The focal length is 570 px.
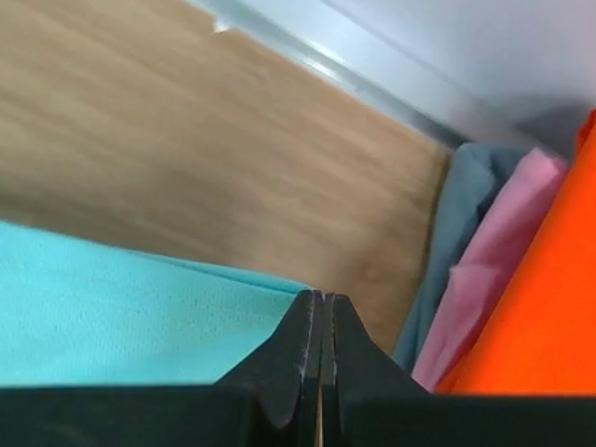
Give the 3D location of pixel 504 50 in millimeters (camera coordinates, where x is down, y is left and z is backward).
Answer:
(-71, -85, -230)

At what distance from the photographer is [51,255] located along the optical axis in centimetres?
21.2

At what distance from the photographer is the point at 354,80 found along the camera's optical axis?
0.838 ft

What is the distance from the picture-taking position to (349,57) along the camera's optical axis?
254 mm

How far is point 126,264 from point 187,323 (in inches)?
1.28

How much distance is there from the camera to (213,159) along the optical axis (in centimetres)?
23.3

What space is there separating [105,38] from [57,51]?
0.02 meters

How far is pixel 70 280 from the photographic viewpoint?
0.21 meters

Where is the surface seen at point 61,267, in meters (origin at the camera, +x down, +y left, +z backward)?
(0.016, 0.086, -0.214)

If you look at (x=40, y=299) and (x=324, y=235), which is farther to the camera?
(x=324, y=235)

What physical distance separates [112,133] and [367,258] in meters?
0.12

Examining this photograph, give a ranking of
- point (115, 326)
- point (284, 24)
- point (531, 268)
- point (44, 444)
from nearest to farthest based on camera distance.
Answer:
point (44, 444) < point (531, 268) < point (115, 326) < point (284, 24)

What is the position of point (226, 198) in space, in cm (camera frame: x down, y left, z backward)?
(-1.0, 2.9, -23.5)

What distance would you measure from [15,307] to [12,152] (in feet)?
0.18

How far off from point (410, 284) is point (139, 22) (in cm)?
15.9

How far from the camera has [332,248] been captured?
25.0cm

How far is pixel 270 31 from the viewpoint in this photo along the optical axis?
0.24 m

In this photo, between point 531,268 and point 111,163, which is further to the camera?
point 111,163

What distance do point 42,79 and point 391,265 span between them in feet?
0.52

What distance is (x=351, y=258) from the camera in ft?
0.83

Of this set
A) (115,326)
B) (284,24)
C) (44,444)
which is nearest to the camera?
(44,444)

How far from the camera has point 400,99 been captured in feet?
0.86

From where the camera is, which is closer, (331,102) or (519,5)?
(519,5)
